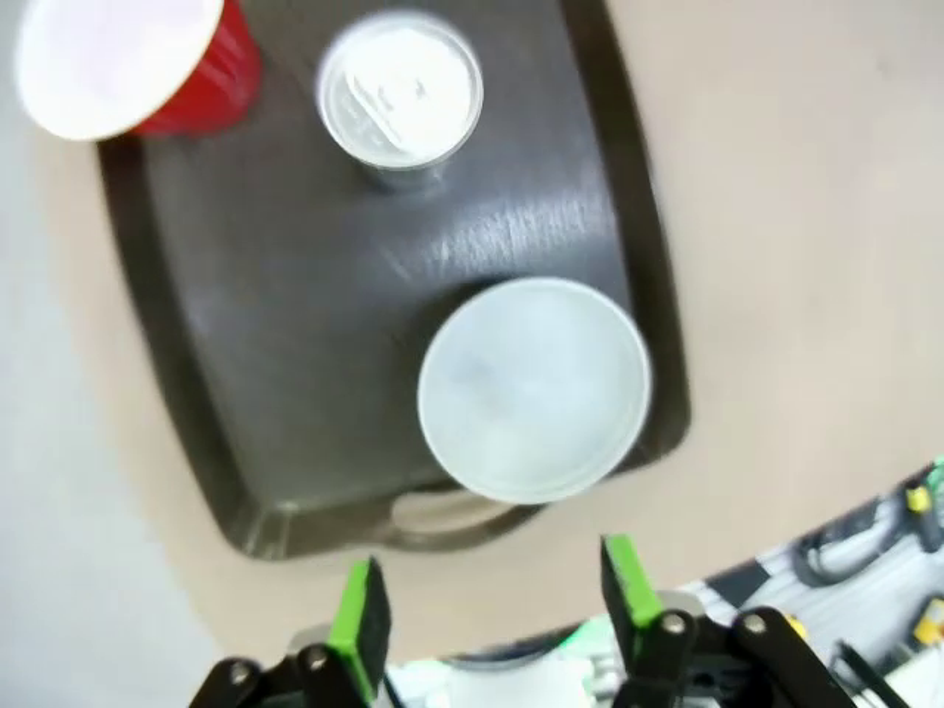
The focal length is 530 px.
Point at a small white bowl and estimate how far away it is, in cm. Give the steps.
Position in the image: (487, 401)
Endpoints: (534, 278), (534, 503)
Size in the image = 503 − 278 = 225 px
Physical size ≈ 12.4 cm
Depth = focal length × physical size ÷ size in the image = 530 × 12.4 ÷ 225 = 29.2 cm
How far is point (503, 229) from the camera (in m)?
0.291
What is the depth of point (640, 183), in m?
0.273
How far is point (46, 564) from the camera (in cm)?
32.3
